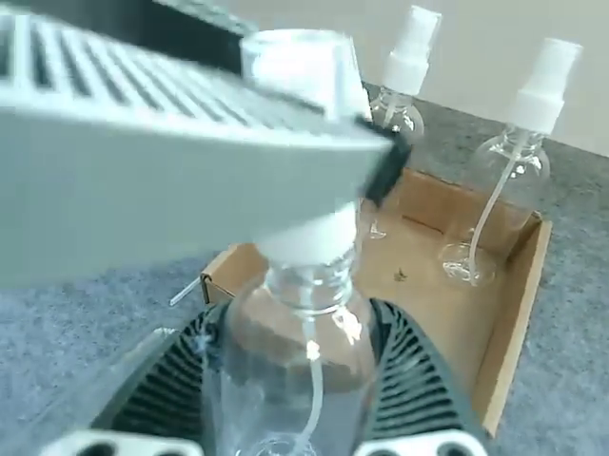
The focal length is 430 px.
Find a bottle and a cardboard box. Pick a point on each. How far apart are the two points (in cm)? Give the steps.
Bottle: at (508, 168), depth: about 22.7 cm
Cardboard box: at (477, 325), depth: about 25.7 cm
Difference in the image plane: about 9.0 cm
Depth difference = 25.7 - 22.7 = 3.0 cm
Straight-line distance = sqrt(difference in the image plane^2 + depth difference^2) = sqrt(9.0^2 + 3.0^2) = 9.5 cm
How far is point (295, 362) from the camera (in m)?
0.099
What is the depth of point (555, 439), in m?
0.212
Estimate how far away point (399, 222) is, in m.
0.318
